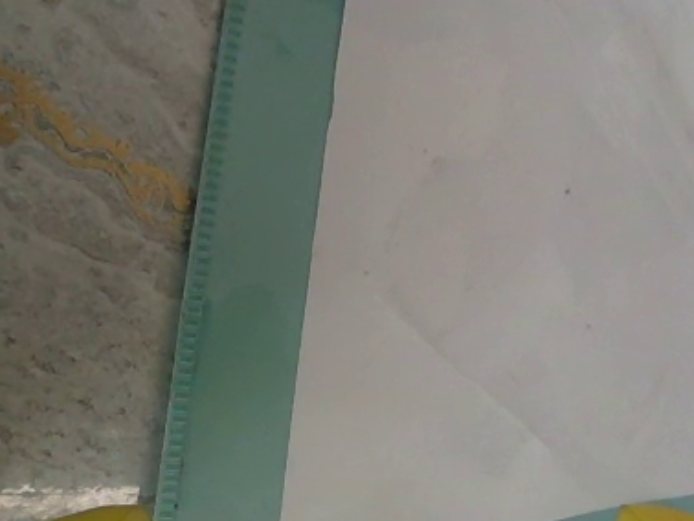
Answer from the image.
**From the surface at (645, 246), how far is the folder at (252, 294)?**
10.1 centimetres.

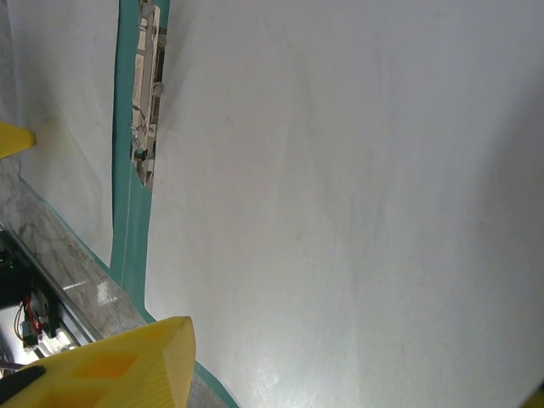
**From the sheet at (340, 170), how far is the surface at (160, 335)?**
8.8 centimetres.

